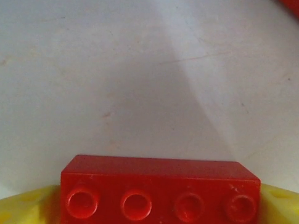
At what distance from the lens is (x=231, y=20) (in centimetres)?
8.9

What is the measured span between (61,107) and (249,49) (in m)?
0.074

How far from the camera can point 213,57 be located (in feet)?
0.298

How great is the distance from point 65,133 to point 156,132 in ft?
0.113

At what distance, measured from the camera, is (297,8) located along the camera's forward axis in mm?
83

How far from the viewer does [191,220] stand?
0.075 m

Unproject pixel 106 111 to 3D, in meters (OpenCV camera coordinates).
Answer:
(-0.016, 0.000, 0.091)

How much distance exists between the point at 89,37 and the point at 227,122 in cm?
6.1

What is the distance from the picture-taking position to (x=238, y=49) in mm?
91

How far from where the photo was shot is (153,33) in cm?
8.9

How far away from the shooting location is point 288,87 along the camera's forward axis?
9.3 centimetres

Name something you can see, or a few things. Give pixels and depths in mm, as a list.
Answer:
- red lego [160, 205]: 76 mm

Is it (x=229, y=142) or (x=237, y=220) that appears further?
(x=229, y=142)

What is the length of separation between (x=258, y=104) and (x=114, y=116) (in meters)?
0.056

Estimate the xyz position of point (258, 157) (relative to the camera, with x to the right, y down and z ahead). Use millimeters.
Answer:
(43, 18, 96)

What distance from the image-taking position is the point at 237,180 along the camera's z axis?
7.6 cm
